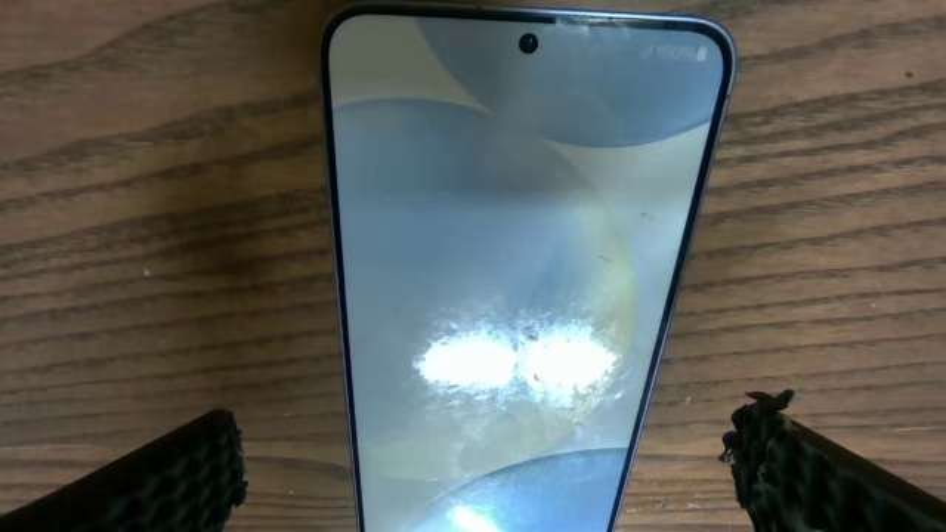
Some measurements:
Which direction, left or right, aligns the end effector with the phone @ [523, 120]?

right

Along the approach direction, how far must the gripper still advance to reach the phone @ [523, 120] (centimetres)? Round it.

about 2 centimetres

